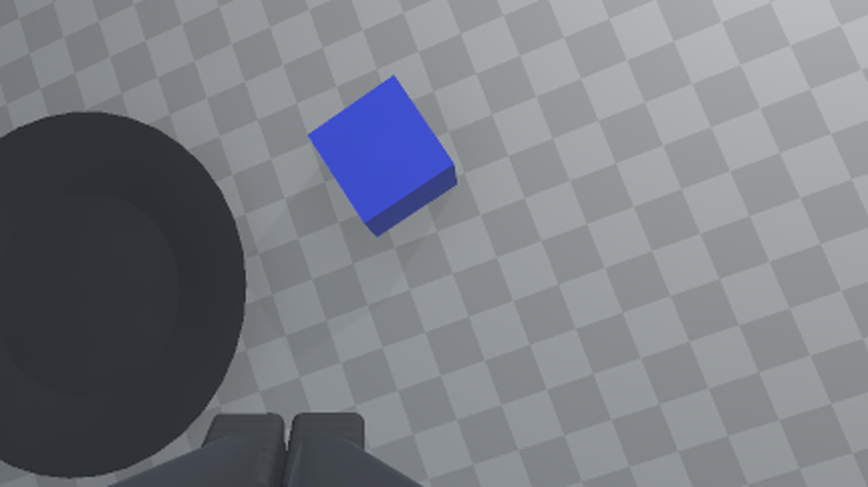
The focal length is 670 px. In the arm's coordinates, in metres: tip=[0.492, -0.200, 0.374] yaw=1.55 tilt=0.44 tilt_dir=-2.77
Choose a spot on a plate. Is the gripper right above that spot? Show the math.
Plate: at (79, 294)
Going straight down, the gripper lands at: (437, 376)
Gap right in the image ≈ -0.222 m
Gap up in the image ≈ 0.049 m
Image right, in the arm's axes = (cos(yaw), sin(yaw)) = (cos(1.55), sin(1.55)) = (0.021, 1.000)
Image up, in the arm's axes = (-sin(yaw), cos(yaw)) = (-1.000, 0.021)
Move = gap right × image right + gap up × image up = -0.222 × (0.021, 1.000) + 0.049 × (-1.000, 0.021) = (-0.054, -0.221) m
Target = tip + move = (0.492, -0.200) + (-0.054, -0.221) = (0.438, -0.421) m
Distance to move = √((-0.054)² + (-0.221)²) = 0.228 m
Lined up (within 0.02 m)? 0.228 ≥ 0.02, so no
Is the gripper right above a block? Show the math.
Block: at (385, 155)
Going straight down, the gripper lands at: (437, 376)
Gap right in the image ≈ -0.023 m
Gap up in the image ≈ 0.116 m
Image right, in the arm's axes = (cos(yaw), sin(yaw)) = (cos(1.55), sin(1.55)) = (0.021, 1.000)
Image up, in the arm's axes = (-sin(yaw), cos(yaw)) = (-1.000, 0.021)
Move = gap right × image right + gap up × image up = -0.023 × (0.021, 1.000) + 0.116 × (-1.000, 0.021) = (-0.116, -0.021) m
Target = tip + move = (0.492, -0.200) + (-0.116, -0.021) = (0.376, -0.221) m
Distance to move = √((-0.116)² + (-0.021)²) = 0.118 m
Lined up (within 0.02 m)? 0.118 ≥ 0.02, so no
